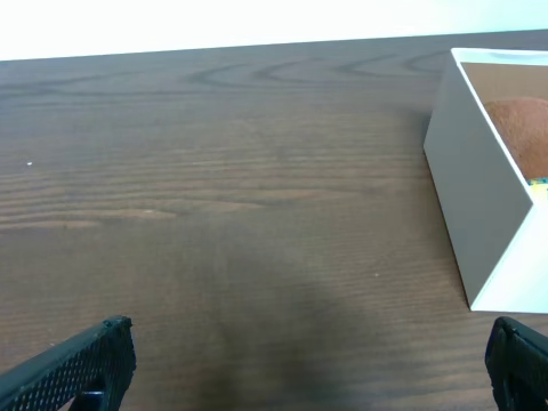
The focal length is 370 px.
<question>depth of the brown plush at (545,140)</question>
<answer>251 millimeters.</answer>
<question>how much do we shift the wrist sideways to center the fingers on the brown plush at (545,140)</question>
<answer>Right: 164 millimeters.</answer>
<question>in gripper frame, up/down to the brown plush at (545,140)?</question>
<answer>Up: 2 millimeters.</answer>
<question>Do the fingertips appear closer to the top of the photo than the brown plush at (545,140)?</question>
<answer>No.</answer>
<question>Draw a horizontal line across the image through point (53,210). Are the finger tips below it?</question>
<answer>Yes.</answer>
